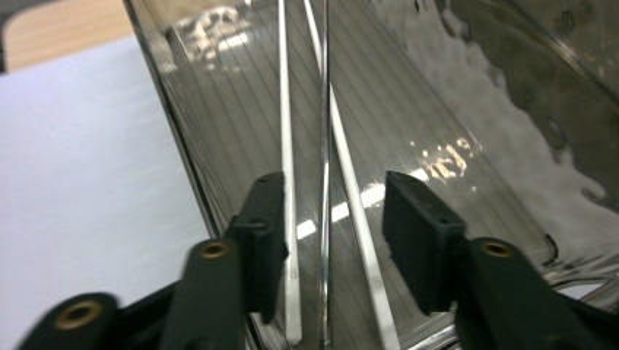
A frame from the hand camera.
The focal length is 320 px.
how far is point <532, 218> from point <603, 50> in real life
~8.9 cm
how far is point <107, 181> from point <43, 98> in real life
~8.6 cm
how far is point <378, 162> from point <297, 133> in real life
~5.3 cm
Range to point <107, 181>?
~18.9 cm
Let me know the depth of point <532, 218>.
~17.4 cm
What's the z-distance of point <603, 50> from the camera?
~15.2 cm
